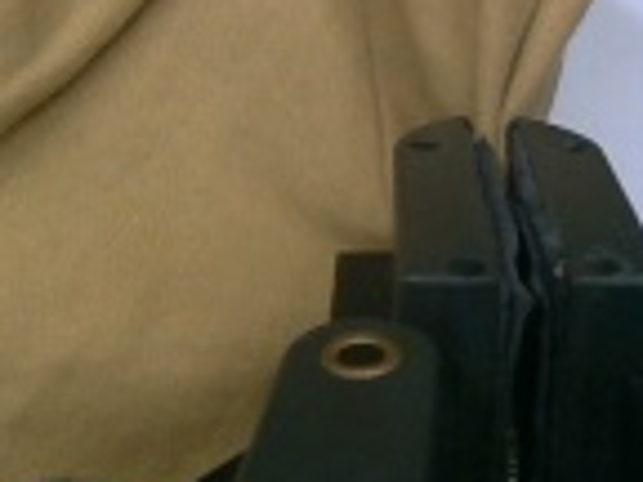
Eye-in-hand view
From the viewpoint of this shot, is point (354,60) under 7.5 centimeters away?
Nope.
From the viewpoint of this shot, is point (346,417) under 14 centimeters away?
Yep.
From the viewpoint of this shot, is point (471,118) under 6.5 centimeters away?
Nope.
From the viewpoint of this shot, is point (15,60) under 20 centimeters away?
Yep.
From the viewpoint of this shot, is point (171,350) under 8 centimeters away?
Nope.
